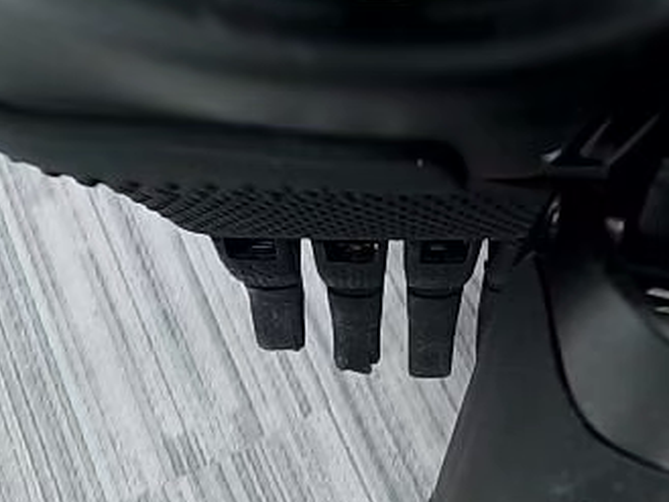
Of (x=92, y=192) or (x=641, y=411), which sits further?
(x=92, y=192)

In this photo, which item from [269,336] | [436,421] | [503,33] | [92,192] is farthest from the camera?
[92,192]

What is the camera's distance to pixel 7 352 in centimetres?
71.7

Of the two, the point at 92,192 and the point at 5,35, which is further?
the point at 92,192

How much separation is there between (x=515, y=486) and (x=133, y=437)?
2.151 feet

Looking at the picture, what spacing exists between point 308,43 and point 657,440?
4.6 cm

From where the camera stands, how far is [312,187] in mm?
70

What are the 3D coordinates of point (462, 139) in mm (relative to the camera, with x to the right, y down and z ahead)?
(12, -10, 58)

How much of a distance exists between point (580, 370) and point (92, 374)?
2.303 feet

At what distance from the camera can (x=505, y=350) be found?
66 mm

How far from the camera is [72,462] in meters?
0.658

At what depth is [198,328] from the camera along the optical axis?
0.683m

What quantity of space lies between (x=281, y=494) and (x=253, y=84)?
607 mm

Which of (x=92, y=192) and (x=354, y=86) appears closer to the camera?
(x=354, y=86)

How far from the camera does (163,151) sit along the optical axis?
6.5 centimetres

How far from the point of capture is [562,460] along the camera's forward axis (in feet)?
0.194

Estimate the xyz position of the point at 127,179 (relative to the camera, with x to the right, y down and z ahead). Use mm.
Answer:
(-22, -7, 73)

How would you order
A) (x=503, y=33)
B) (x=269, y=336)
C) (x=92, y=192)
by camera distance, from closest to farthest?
(x=503, y=33) < (x=269, y=336) < (x=92, y=192)

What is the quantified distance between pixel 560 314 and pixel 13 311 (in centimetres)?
77.3

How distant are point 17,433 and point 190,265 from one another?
0.250 meters

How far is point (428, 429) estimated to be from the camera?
59.6cm

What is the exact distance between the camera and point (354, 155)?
6.2cm

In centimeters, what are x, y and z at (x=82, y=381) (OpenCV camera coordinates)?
(-26.5, 14.0, 68.8)
